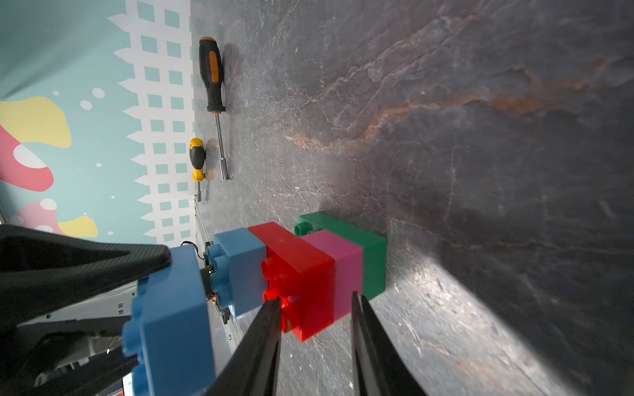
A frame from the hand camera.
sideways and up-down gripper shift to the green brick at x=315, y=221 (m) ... left 0.003, then up 0.002
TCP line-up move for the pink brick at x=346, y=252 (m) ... right 0.012, then up 0.014
